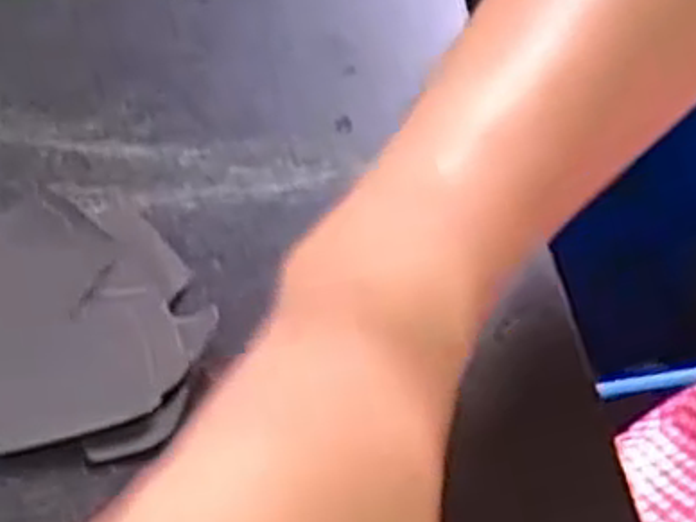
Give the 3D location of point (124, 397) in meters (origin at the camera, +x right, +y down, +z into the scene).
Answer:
(-0.066, 0.040, 0.336)

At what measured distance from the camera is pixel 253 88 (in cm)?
41.7

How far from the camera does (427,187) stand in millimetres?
259

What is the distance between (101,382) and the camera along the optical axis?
33.8cm

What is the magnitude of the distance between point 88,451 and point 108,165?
112mm

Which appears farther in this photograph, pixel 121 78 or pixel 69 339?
pixel 121 78

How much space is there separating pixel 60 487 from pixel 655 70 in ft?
0.652

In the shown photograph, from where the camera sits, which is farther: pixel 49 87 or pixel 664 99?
pixel 49 87

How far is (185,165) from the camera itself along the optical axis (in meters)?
0.397

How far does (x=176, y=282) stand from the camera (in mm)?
365

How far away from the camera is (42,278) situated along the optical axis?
36.6cm

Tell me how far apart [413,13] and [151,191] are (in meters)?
0.126

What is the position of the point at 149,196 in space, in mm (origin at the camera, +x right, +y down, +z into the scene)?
(-67, -22, 387)

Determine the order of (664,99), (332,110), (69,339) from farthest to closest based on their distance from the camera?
(332,110) → (69,339) → (664,99)

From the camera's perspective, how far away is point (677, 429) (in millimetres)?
470

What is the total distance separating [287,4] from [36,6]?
10.0 cm

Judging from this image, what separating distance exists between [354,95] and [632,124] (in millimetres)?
129

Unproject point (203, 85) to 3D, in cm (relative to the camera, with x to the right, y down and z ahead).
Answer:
(-5.3, -6.4, 41.9)

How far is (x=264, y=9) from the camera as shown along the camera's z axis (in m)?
0.443

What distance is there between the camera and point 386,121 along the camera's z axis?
0.403 m

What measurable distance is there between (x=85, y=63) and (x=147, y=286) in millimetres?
110

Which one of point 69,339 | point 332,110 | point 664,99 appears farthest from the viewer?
point 332,110
